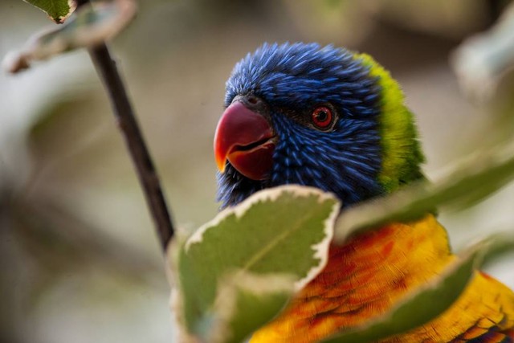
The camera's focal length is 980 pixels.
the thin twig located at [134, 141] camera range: 26 cm
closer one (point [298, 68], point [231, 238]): point [231, 238]
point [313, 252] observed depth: 24 cm
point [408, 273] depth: 35 cm
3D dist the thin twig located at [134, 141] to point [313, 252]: 6 cm
